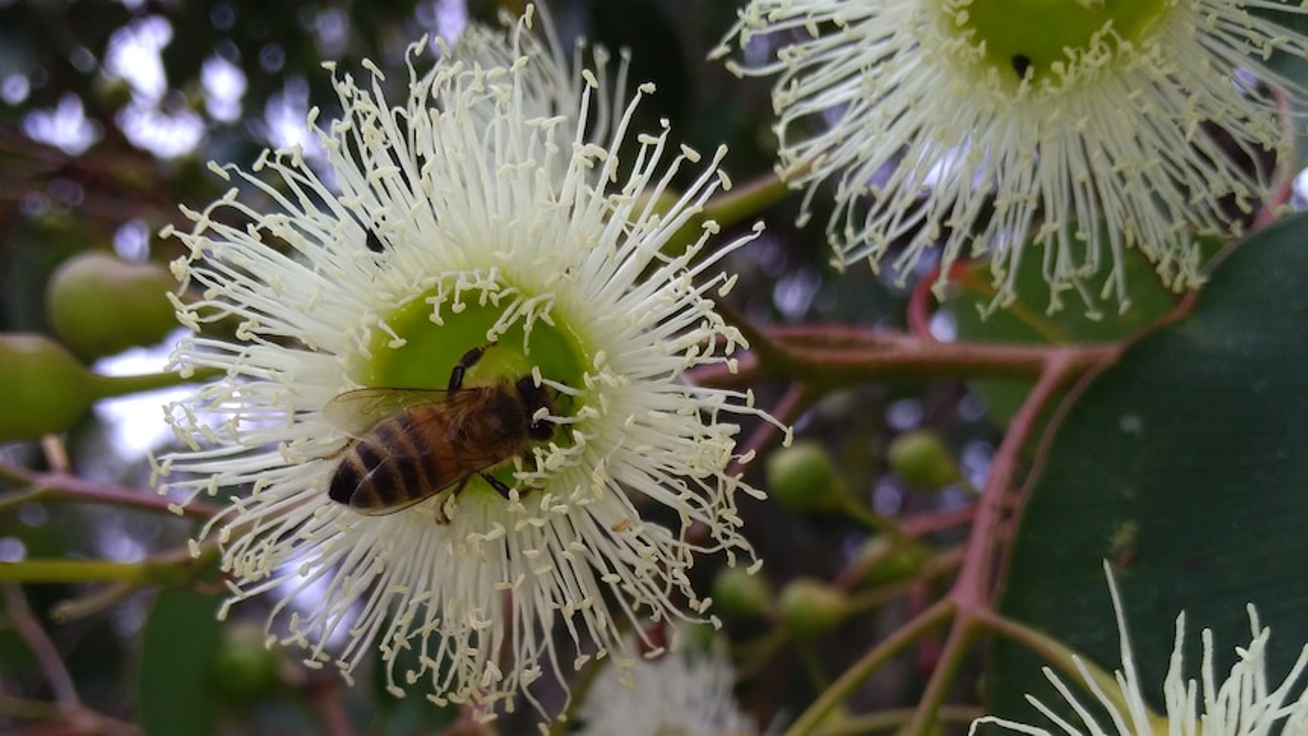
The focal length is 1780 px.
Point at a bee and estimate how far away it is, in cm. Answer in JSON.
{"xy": [433, 437], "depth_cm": 9.7}
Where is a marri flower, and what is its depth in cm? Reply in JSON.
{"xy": [513, 358], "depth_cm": 10.5}
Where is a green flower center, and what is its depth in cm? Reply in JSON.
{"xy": [466, 330], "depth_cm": 10.6}
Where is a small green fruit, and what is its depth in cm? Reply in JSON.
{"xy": [110, 304], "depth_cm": 11.4}
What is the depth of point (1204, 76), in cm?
10.5
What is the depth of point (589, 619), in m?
0.10
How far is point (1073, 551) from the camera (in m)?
0.10
